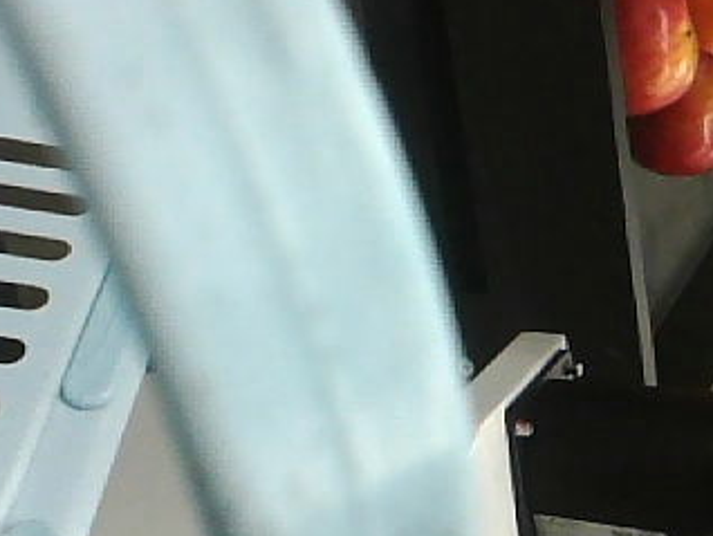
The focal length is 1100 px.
### Distance from camera: which is greater, the spot at (711, 501) or the spot at (72, 155)?
the spot at (711, 501)

### Distance from camera: which is greater, the spot at (162, 54) or the spot at (406, 21)?
the spot at (406, 21)

### Distance from camera: which is greater, the spot at (534, 137) or the spot at (97, 451)?
the spot at (534, 137)

### Depth estimate for the spot at (102, 456), please. No need to be exact.
approx. 25 cm

### How far from the spot at (406, 21) is the spot at (72, 155)? No need to be exact.
approx. 72 cm

